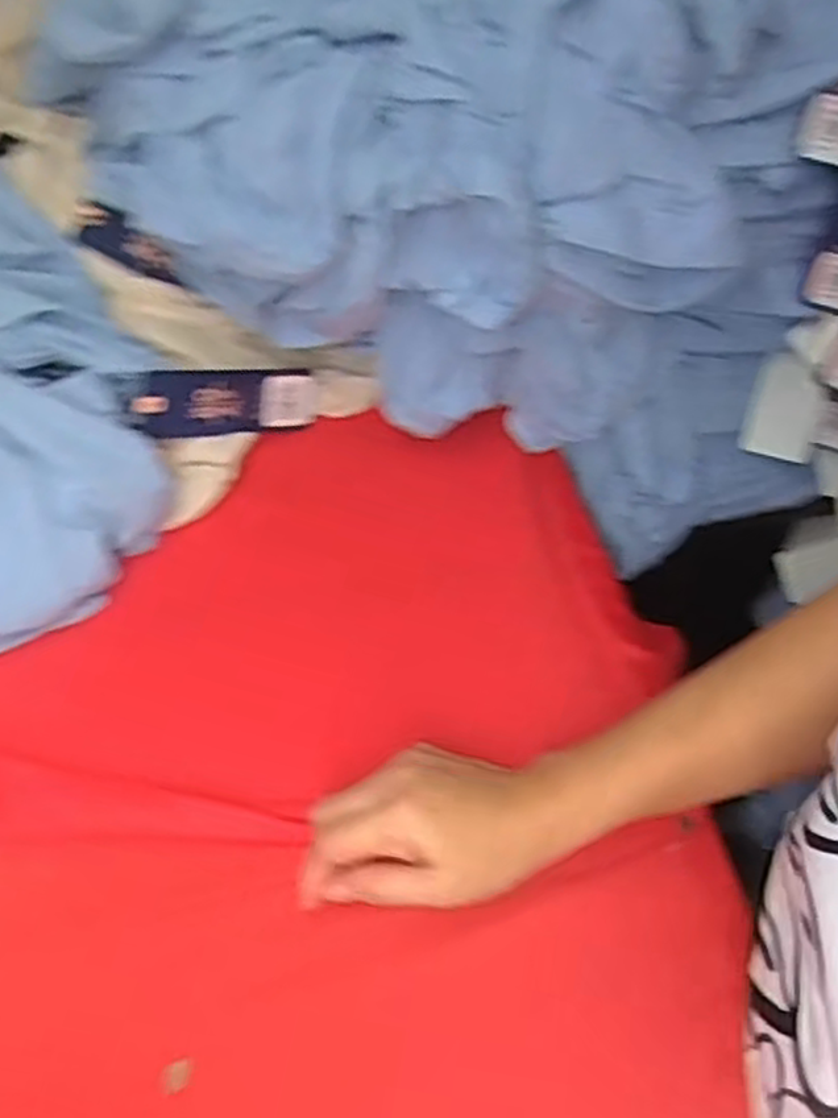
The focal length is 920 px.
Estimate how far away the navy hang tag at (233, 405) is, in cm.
61.0
